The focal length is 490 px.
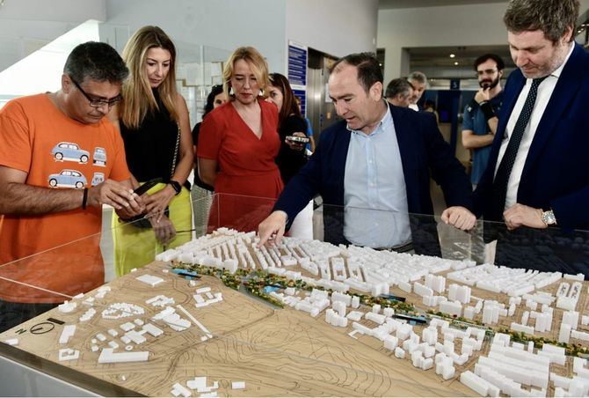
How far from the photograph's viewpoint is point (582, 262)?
7.01 ft

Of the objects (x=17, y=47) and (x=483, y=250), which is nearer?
(x=483, y=250)

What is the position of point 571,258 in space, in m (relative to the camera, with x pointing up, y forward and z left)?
(-0.26, 2.16, -1.21)

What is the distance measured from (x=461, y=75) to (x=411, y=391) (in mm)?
16108

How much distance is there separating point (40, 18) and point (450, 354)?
6.44 metres

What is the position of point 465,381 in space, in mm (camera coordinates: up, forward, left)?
(-495, 1340, -464)

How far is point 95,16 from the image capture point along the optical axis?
6574 mm

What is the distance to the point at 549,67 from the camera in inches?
90.5

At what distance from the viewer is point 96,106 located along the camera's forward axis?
7.72 ft

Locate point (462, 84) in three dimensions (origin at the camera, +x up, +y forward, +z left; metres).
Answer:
(3.55, 15.38, -5.25)

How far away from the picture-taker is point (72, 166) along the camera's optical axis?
7.84 ft

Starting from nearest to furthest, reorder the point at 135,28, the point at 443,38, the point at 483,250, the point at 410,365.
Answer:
the point at 410,365, the point at 483,250, the point at 135,28, the point at 443,38

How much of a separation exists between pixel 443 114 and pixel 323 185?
8.35 metres

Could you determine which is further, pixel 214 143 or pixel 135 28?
pixel 135 28

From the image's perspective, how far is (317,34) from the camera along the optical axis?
6961mm

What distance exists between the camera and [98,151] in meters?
2.49

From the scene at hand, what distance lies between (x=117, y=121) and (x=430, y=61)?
43.7 feet

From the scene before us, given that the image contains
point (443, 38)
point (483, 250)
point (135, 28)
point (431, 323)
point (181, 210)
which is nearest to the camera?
point (431, 323)

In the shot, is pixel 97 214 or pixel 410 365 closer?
pixel 410 365

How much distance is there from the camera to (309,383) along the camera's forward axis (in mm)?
1301

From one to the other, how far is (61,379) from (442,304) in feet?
4.28

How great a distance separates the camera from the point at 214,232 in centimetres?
279

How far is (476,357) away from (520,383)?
166 millimetres
